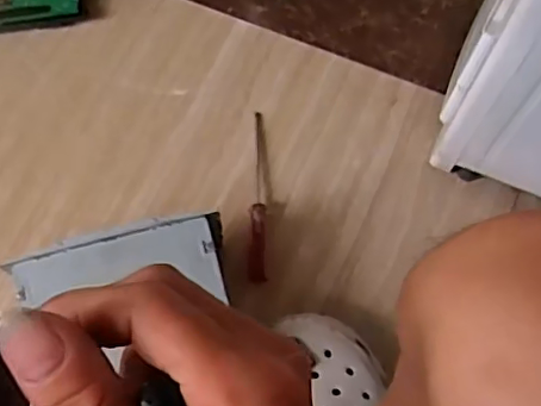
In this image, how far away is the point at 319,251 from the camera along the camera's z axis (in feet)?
2.288

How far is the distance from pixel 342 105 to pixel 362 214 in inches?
4.85

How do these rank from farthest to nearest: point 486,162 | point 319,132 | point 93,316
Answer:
point 319,132
point 486,162
point 93,316

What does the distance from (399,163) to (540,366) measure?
534 mm

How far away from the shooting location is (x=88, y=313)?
0.649ft

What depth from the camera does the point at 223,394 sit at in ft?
0.614

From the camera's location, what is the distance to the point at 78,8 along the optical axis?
78.2 cm

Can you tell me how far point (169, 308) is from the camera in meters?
0.196

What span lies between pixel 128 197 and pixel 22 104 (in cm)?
17.1

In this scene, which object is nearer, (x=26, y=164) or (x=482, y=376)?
(x=482, y=376)

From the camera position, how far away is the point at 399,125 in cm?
72.4

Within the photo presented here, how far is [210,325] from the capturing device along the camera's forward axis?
7.76 inches

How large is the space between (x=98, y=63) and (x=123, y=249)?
272 mm

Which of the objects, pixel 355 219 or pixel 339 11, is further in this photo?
pixel 339 11

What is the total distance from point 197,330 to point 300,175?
20.79 inches

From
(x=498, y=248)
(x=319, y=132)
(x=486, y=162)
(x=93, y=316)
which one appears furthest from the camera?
(x=319, y=132)

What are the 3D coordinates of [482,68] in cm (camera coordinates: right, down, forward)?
(17.4, -11.1, 55.8)

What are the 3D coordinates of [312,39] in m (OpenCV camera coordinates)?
(0.047, -0.183, 0.757)

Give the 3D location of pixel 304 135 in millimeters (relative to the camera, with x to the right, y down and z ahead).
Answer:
(37, -73, 728)

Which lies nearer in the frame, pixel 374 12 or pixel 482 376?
pixel 482 376

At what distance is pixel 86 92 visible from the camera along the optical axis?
746mm

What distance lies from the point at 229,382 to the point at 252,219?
499 millimetres

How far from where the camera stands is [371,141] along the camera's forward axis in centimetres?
72.2
